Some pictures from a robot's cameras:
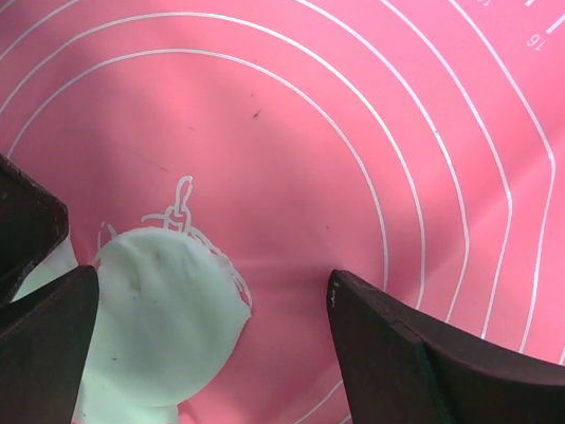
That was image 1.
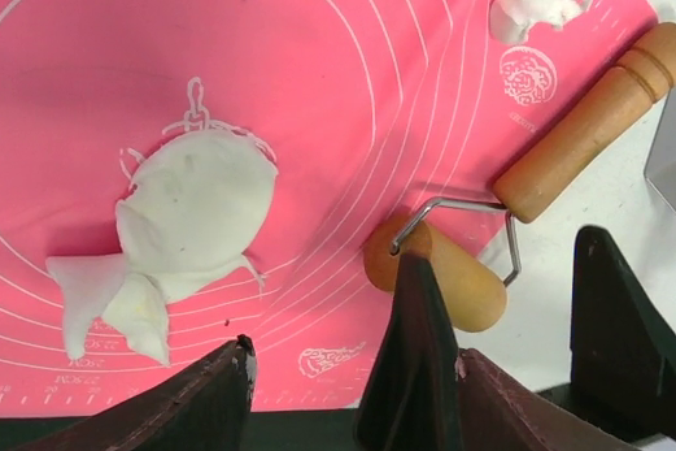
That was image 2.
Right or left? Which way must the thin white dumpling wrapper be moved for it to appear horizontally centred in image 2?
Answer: right
